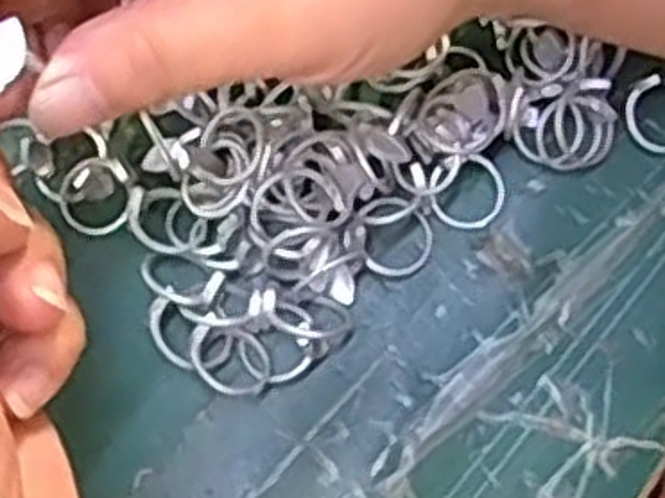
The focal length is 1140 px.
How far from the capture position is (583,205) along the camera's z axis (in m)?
0.30

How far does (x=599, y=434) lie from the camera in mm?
285

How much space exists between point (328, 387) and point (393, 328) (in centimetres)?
2.2

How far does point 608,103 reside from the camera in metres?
0.29

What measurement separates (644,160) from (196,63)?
0.445 feet

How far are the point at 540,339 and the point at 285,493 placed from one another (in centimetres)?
7.3

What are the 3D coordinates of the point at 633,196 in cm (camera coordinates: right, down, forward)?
(7.8, -1.4, 29.8)

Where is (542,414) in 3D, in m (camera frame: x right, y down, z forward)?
(0.051, 0.040, 0.287)

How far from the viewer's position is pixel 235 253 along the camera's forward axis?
0.29 m

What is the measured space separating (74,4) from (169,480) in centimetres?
11.8

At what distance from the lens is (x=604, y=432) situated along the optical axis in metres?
0.29

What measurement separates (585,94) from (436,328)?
0.07 metres

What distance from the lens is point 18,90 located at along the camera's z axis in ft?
0.71

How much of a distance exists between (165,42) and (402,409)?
117 mm

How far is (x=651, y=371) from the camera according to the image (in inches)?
11.36

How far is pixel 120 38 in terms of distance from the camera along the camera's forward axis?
21.5cm

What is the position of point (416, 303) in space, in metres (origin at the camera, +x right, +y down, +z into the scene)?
(0.021, 0.013, 0.293)

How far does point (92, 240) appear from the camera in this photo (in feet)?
0.97
